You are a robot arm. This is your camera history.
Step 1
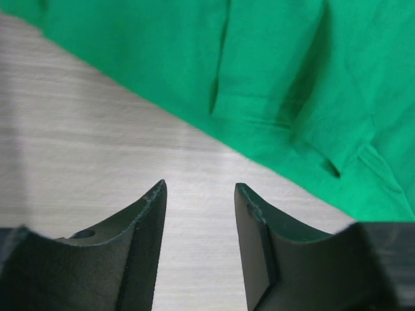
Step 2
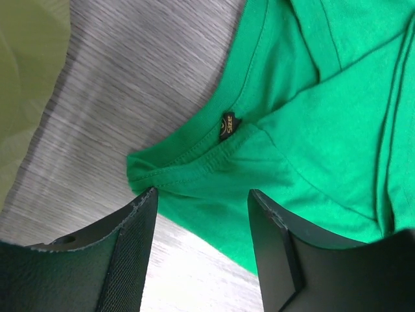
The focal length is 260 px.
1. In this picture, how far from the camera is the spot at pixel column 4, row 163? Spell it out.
Fifteen centimetres
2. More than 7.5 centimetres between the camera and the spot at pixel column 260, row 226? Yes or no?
Yes
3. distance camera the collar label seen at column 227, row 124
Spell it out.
Sixteen centimetres
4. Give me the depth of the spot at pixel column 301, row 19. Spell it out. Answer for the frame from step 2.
Fifteen centimetres
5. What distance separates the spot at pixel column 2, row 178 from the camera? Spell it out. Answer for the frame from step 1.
Nineteen centimetres
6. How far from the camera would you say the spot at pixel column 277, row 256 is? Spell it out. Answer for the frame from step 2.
Eight centimetres
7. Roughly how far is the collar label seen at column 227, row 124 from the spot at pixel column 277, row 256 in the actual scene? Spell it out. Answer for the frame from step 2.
Nine centimetres
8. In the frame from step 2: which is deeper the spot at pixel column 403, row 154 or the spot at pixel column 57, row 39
The spot at pixel column 403, row 154
